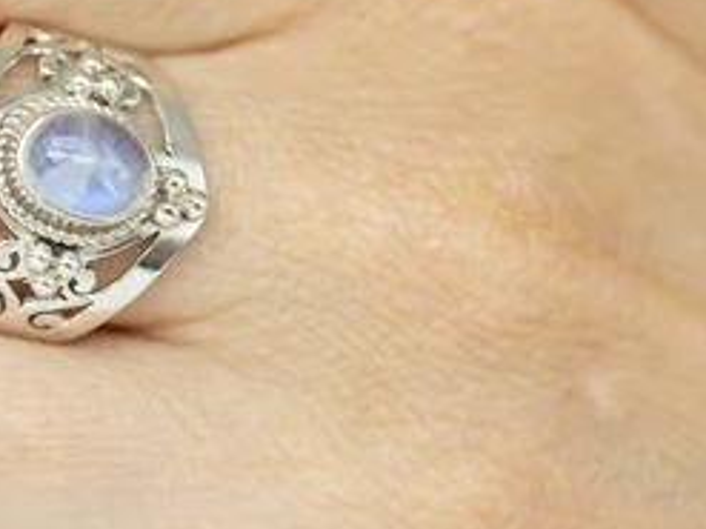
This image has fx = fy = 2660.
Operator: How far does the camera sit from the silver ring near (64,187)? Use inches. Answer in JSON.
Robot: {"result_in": 7.1}
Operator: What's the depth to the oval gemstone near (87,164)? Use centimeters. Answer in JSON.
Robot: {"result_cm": 18.0}
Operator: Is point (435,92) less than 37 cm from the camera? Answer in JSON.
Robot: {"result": true}
